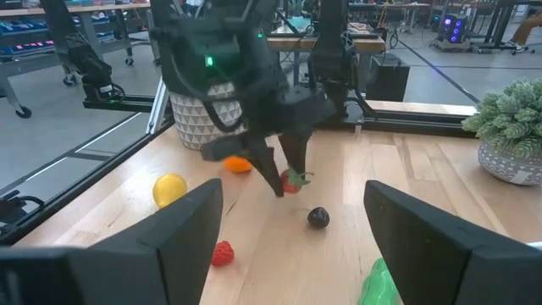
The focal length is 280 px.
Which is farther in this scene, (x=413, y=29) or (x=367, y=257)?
(x=413, y=29)

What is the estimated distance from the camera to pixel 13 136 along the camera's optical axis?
2.515 metres

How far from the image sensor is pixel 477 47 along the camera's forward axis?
4592 millimetres

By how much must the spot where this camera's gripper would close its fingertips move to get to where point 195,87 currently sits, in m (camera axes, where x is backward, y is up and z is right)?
(-0.152, 0.079, -0.082)

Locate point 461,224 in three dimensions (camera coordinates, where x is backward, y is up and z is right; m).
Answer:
(-0.068, -0.019, 0.048)

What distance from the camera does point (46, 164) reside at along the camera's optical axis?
6.833 feet

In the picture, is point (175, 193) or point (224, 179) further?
point (224, 179)

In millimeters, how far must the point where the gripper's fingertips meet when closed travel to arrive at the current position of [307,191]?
294

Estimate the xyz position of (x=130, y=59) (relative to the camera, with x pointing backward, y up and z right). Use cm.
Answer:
(-434.4, 144.9, -221.2)

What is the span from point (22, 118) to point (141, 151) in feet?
11.169

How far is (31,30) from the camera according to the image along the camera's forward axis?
3309 mm

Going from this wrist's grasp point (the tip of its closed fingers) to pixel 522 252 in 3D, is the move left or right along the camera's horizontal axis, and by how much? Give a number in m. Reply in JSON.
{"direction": "right", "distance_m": 0.040}

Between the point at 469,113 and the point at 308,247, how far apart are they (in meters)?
0.543

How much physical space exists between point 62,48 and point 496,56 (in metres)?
5.814

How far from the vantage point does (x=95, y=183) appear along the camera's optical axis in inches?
17.22

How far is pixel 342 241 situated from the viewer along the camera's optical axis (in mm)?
315

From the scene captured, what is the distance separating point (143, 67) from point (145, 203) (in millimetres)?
4243

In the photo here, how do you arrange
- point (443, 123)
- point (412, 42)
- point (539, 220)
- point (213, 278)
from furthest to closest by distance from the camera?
point (412, 42), point (443, 123), point (539, 220), point (213, 278)

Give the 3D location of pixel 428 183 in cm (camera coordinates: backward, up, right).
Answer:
(-40.7, -4.8, 23.7)

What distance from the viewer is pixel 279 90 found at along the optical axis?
1.033 ft

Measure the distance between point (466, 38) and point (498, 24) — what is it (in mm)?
447

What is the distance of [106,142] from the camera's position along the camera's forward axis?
241.4 centimetres

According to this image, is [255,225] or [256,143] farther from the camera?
[255,225]

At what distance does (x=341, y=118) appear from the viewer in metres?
0.576

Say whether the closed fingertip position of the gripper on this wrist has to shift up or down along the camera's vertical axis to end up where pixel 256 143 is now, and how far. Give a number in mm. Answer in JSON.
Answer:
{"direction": "up", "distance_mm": 27}

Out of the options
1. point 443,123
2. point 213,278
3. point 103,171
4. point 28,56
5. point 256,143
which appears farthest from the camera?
point 28,56

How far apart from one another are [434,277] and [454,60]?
5.326 metres
